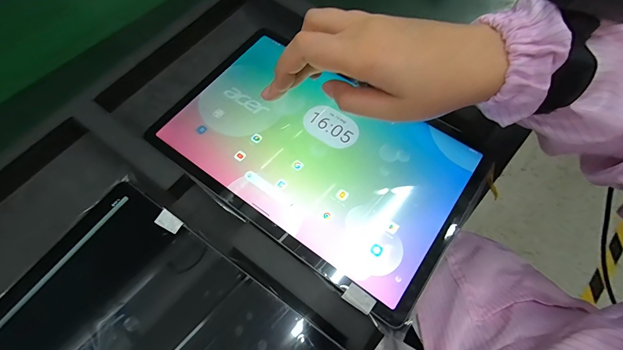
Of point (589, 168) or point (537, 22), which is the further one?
point (589, 168)

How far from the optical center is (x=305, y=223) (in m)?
0.238

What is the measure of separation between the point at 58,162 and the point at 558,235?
1.408 metres

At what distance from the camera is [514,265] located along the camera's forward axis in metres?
0.419

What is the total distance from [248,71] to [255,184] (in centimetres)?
11.7

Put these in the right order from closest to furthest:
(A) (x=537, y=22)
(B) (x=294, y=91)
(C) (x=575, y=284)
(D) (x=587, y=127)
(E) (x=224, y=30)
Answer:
(A) (x=537, y=22)
(D) (x=587, y=127)
(B) (x=294, y=91)
(E) (x=224, y=30)
(C) (x=575, y=284)

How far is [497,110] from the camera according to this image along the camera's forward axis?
8.48 inches

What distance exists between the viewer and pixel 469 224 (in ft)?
3.485

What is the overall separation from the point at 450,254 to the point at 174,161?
357 mm

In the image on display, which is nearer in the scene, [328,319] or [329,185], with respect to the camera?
[328,319]

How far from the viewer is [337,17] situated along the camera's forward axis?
21.1 centimetres

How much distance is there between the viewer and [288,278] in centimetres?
22.3

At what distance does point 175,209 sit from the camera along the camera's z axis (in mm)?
257

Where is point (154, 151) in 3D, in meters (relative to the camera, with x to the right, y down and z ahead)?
(-0.126, -0.019, 0.253)

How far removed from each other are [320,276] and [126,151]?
0.583ft

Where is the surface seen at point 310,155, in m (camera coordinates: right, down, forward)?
(-0.001, -0.016, 0.262)

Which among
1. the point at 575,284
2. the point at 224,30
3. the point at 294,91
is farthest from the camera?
the point at 575,284

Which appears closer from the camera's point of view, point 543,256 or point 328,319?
point 328,319

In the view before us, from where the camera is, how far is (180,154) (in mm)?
265

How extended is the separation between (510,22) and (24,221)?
36.7cm

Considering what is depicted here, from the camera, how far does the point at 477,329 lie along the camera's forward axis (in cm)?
33.3

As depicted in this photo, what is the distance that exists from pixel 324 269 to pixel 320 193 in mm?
58

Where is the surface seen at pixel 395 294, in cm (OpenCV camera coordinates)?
(5.7, 8.1, 21.6)
